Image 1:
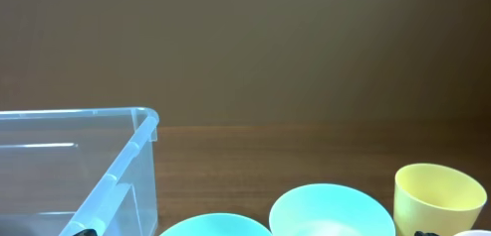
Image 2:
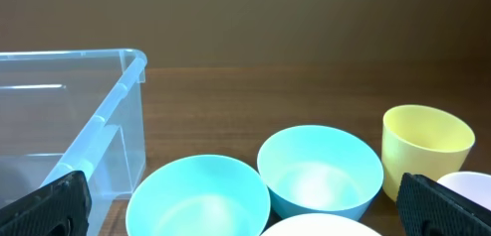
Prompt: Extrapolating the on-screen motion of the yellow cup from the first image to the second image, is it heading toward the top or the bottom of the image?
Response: The top.

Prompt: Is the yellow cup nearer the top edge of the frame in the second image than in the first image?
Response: Yes.

